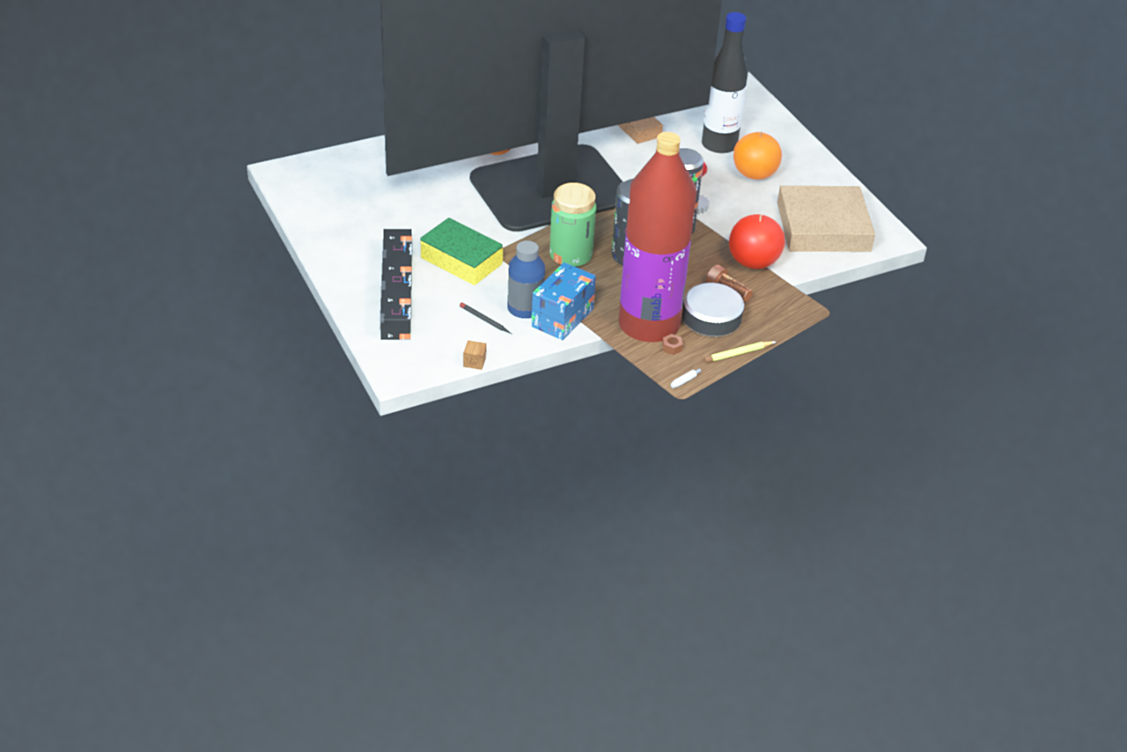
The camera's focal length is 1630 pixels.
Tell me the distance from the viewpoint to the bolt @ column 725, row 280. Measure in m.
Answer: About 2.35 m from the camera.
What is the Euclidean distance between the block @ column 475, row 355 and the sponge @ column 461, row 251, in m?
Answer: Looks like 0.21 m.
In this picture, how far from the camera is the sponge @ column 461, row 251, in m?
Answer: Around 2.35 m.
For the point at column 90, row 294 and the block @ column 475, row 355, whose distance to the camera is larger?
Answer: Farther: the point at column 90, row 294
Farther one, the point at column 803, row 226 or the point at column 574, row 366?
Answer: The point at column 574, row 366 is further away.
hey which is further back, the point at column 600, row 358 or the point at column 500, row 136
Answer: The point at column 600, row 358 is farther.
